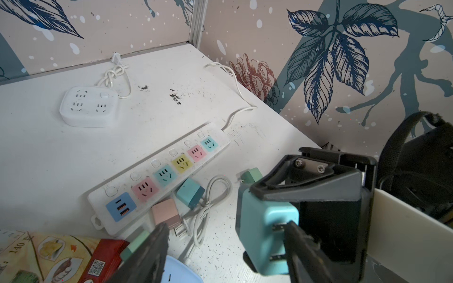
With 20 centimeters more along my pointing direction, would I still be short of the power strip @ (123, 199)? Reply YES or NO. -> NO
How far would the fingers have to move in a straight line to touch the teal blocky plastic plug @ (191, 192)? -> 24.1 centimeters
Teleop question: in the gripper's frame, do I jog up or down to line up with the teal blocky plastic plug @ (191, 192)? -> Down
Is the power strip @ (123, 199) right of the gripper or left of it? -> Left
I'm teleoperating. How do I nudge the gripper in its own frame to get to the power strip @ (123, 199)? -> Left: 17.2 centimeters / down: 12.2 centimeters / forward: 13.9 centimeters
